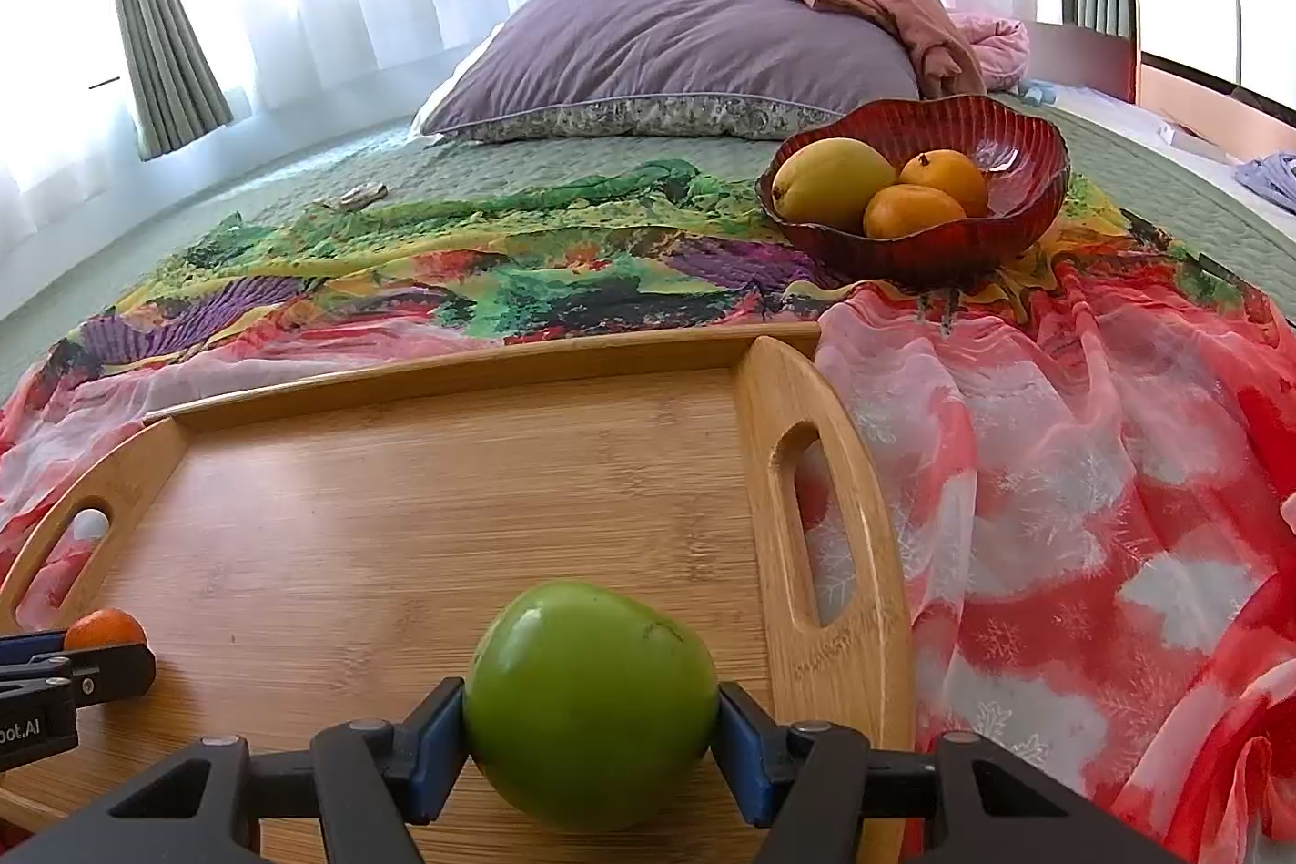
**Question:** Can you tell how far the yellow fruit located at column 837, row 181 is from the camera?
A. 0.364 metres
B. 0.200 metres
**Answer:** A.

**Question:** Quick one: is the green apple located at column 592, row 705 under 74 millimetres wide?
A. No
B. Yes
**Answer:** B.

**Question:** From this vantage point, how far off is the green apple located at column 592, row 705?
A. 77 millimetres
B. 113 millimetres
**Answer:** B.

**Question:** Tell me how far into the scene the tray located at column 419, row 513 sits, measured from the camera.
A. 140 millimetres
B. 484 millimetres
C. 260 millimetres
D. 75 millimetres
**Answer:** C.

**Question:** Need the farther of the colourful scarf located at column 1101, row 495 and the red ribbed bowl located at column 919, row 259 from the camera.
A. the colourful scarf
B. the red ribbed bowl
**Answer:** B.

